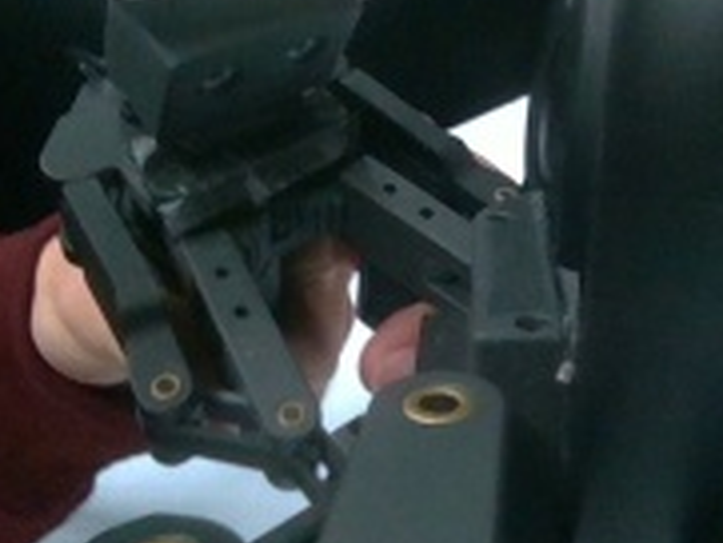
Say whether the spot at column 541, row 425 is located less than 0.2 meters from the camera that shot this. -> Yes
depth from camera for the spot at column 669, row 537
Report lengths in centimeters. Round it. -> Looks like 7 centimeters.
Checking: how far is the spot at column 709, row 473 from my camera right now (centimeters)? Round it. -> I'd estimate 6 centimeters.
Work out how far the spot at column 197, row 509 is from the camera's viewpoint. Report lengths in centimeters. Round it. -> About 40 centimeters from the camera.
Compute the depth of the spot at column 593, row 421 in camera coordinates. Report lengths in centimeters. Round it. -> Roughly 6 centimeters from the viewpoint.
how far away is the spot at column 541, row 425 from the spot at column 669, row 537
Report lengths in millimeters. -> Roughly 15 millimeters.
